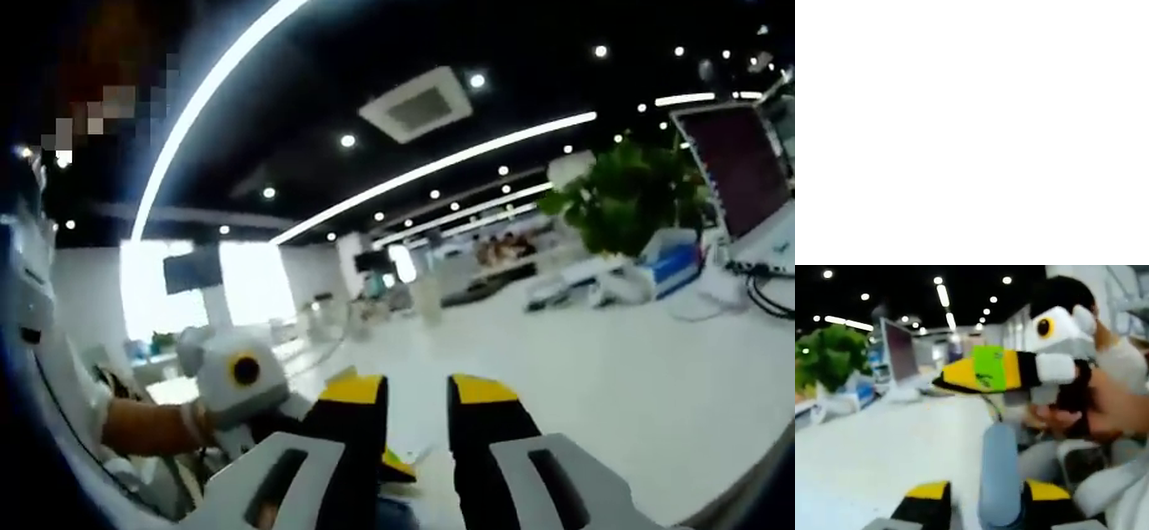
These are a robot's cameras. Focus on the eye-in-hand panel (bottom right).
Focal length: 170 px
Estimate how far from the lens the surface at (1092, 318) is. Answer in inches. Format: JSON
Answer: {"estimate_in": 6.3}
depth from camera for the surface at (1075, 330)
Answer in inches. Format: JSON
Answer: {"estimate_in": 5.8}
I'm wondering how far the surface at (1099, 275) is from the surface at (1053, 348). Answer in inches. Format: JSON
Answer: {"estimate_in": 86.8}
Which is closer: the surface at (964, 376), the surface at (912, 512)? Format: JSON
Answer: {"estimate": "surface at (912, 512)"}
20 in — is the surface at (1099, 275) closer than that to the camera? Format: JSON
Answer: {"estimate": false}
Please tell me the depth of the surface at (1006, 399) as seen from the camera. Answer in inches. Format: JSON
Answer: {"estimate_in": 6.7}
